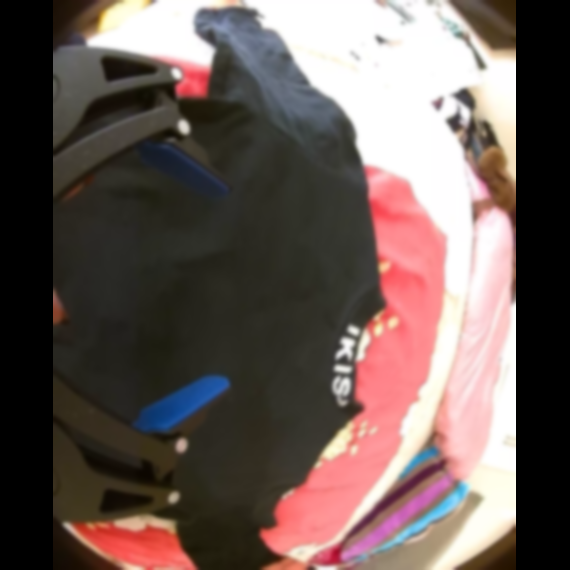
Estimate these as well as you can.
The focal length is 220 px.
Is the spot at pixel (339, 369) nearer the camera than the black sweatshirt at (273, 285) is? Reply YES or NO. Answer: NO
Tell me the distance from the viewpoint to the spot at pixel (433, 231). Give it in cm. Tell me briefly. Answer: 29.3 cm.
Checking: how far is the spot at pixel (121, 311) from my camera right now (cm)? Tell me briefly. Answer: 11.3 cm, roughly.
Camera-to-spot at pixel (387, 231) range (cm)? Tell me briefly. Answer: About 23.4 cm.
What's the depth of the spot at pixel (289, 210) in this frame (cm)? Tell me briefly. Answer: I'd say 16.7 cm.
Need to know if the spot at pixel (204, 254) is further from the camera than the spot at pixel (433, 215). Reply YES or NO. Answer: NO
